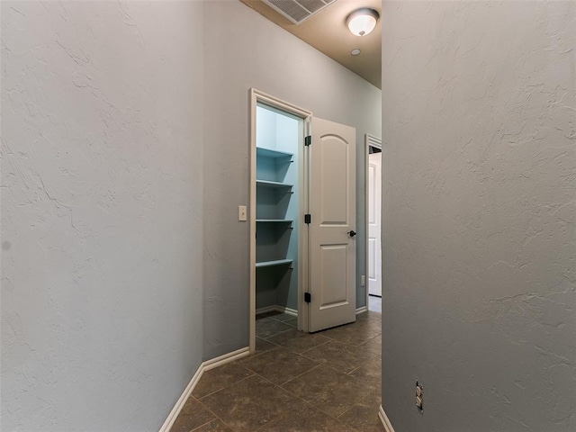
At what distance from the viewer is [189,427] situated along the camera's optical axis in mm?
1435

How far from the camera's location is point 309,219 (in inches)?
111

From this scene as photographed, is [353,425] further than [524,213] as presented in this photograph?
Yes

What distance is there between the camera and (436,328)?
999mm

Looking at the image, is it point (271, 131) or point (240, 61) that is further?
point (271, 131)

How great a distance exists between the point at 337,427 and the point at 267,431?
35cm

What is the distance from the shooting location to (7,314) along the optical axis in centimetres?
58

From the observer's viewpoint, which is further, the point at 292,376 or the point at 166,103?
the point at 292,376

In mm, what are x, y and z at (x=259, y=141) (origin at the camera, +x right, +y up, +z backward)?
(-340, 890, -3471)

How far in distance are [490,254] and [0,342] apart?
111 cm

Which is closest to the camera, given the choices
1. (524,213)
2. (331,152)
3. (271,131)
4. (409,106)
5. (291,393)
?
(524,213)

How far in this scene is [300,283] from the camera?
9.35 ft

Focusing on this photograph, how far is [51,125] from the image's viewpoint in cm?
71

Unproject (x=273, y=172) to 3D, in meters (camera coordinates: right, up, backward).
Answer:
(-0.19, 0.55, -3.62)

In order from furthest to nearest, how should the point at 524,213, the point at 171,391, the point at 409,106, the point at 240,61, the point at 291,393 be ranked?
the point at 240,61
the point at 291,393
the point at 171,391
the point at 409,106
the point at 524,213

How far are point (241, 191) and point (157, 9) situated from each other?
1229 millimetres

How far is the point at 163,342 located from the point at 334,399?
41.0 inches

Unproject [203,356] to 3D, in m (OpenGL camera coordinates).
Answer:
(-0.58, -0.98, -2.01)

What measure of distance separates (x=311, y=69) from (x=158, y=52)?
1901mm

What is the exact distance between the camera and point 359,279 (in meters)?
3.32

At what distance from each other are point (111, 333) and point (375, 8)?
110 inches

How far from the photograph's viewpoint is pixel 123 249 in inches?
40.0

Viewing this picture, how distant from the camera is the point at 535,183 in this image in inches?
24.4
